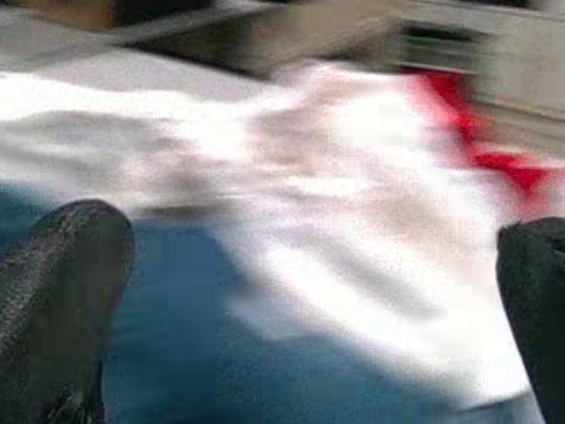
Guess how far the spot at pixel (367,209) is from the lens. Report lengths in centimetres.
Roughly 33.2 centimeters
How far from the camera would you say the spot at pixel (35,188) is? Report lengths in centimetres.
Roughly 40.2 centimeters
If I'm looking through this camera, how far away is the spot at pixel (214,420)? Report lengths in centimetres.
Roughly 19.2 centimeters
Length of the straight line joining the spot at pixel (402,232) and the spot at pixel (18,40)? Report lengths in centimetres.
Roughly 64.4 centimeters
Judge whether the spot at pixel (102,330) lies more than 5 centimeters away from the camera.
Yep
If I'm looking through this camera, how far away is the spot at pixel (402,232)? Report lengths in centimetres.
Roughly 32.5 centimeters
